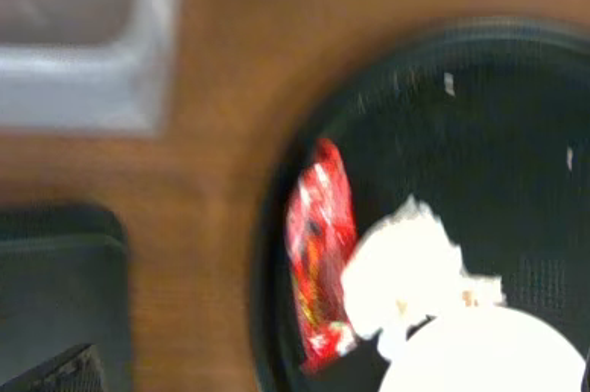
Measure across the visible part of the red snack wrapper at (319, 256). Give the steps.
True size ≈ 3.2 cm
Edges: (289, 256), (348, 256)
Apparent size = 348 − 289 = 59 px
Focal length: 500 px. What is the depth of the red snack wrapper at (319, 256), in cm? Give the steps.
Depth = focal length × true size / apparent size = 500 × 3.2 / 59 = 27.1 cm
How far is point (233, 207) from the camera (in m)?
0.30
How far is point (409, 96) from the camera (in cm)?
33.5
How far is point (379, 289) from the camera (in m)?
0.26
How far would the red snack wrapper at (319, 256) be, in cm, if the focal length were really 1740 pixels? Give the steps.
Depth = focal length × true size / apparent size = 1740 × 3.2 / 59 = 94.4 cm
